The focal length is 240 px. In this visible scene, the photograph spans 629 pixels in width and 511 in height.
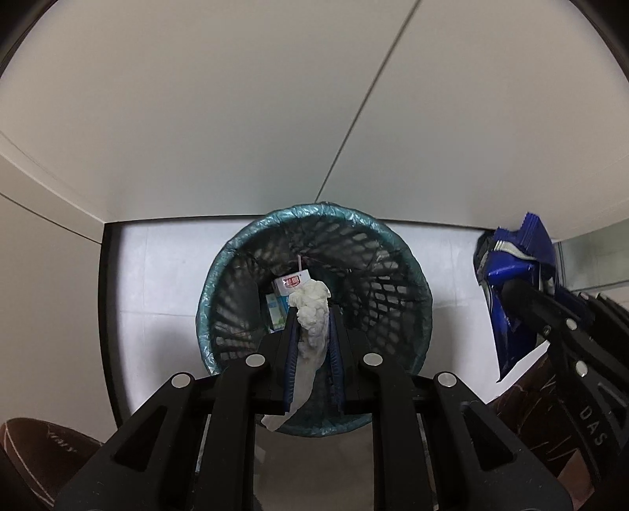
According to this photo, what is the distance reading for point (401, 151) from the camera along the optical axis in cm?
23.3

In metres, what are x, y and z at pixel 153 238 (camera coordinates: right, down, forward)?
(-0.366, -0.048, 0.473)

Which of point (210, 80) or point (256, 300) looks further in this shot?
point (256, 300)

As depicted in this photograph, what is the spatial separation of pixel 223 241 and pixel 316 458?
587 mm

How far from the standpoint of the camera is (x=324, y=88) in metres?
0.150

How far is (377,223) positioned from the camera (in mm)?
285

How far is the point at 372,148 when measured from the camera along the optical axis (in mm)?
232

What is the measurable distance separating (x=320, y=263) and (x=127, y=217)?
1.251ft

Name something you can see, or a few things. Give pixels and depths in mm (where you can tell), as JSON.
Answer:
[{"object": "crumpled white tissue", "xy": [310, 298], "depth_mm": 125}, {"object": "wrapper", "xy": [511, 259], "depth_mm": 94}, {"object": "teal mesh waste bin", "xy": [314, 207]}, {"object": "small milk carton", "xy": [284, 292]}]

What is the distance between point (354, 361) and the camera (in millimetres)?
80

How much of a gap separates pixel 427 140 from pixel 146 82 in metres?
0.259

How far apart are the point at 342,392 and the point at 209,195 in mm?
328

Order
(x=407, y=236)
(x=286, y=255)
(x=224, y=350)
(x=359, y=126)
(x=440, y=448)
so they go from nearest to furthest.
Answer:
(x=440, y=448), (x=359, y=126), (x=224, y=350), (x=286, y=255), (x=407, y=236)

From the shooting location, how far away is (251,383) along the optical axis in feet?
0.227

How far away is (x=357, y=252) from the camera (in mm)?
342

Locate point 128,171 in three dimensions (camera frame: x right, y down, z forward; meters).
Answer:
(-0.227, -0.108, 0.221)

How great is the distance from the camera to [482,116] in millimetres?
153

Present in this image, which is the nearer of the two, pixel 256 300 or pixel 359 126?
pixel 359 126
